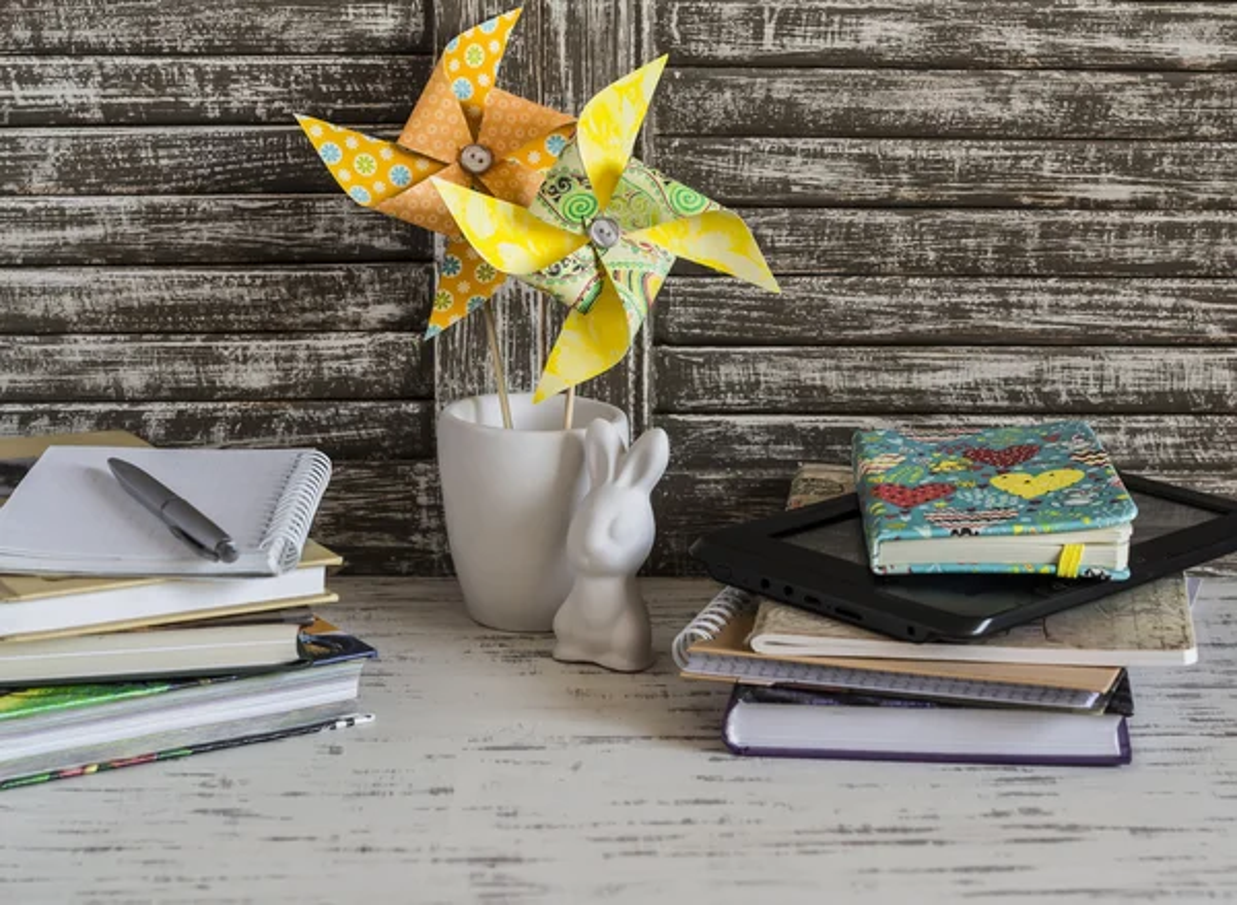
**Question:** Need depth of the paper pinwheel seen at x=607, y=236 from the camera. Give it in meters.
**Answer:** 1.176 meters

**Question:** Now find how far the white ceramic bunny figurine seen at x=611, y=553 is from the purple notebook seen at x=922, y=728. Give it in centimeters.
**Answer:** 17.9 centimeters

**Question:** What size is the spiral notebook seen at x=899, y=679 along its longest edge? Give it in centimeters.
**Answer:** 19.0 centimeters

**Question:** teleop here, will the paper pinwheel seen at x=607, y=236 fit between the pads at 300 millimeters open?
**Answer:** yes

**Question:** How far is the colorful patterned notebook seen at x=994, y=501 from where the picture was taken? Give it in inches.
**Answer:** 44.9 inches

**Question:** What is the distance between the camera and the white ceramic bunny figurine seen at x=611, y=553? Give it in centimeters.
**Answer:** 118.6 centimeters

